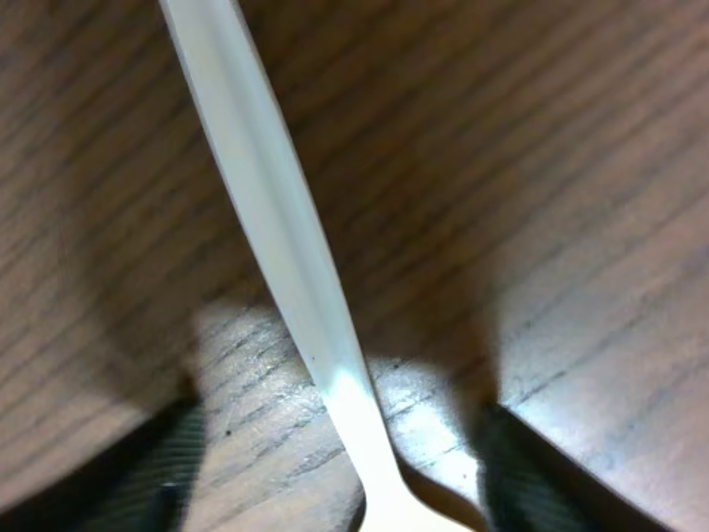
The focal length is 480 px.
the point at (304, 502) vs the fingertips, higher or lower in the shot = lower
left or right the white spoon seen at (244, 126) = left
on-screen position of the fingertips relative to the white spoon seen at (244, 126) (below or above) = below
